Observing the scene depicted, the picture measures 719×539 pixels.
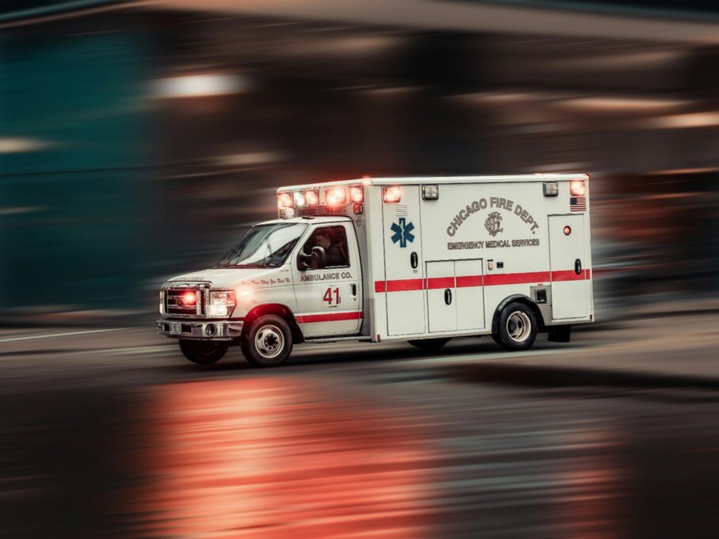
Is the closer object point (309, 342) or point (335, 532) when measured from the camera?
point (335, 532)

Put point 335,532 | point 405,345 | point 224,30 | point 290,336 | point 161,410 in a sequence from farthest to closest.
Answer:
point 224,30
point 405,345
point 290,336
point 161,410
point 335,532

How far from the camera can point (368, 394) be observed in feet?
45.1

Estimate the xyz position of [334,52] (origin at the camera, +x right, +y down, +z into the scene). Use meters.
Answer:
(-0.56, -4.80, 28.08)

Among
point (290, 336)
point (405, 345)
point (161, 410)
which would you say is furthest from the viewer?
point (405, 345)

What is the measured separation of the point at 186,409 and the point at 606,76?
20236 mm

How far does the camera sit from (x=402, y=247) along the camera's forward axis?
18122mm

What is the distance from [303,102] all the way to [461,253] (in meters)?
10.3

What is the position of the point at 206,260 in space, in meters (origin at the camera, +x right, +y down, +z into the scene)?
(-3.32, -0.19, 27.57)

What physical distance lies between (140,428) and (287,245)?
21.6 feet

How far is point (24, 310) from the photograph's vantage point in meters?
28.8

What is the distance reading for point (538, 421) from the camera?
444 inches

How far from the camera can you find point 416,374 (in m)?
15.9

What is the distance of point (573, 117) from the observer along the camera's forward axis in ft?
98.7

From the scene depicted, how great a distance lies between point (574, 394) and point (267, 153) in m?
15.5

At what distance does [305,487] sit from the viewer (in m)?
8.49

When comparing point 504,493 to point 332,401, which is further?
point 332,401

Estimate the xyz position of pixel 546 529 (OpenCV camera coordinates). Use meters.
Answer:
(1.04, 1.45, 7.09)

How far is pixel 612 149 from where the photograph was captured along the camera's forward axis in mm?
30480

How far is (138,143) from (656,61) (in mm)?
12710

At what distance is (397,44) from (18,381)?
14.6 metres

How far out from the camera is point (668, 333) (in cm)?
2198

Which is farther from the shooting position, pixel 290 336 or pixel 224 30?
pixel 224 30
